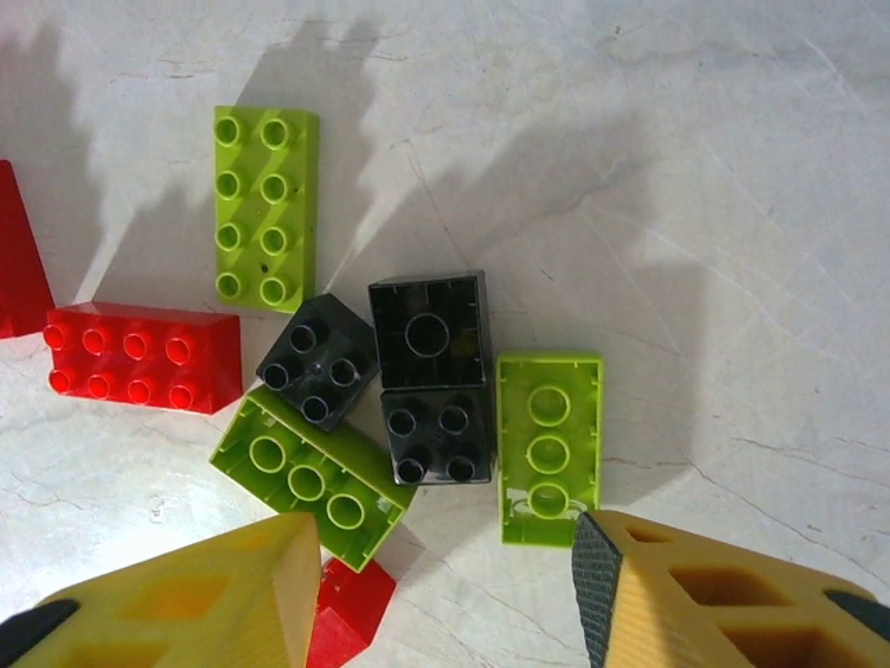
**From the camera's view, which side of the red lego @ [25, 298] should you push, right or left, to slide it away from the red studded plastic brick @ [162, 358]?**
Right.

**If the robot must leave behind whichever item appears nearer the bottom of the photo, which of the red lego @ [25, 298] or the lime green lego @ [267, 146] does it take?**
The lime green lego.

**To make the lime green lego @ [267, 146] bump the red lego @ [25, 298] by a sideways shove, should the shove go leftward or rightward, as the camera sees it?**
Leftward.

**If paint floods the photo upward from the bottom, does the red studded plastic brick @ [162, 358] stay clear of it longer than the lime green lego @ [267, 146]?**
No.

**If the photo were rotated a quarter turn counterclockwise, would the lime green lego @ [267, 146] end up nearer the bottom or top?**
Bottom.

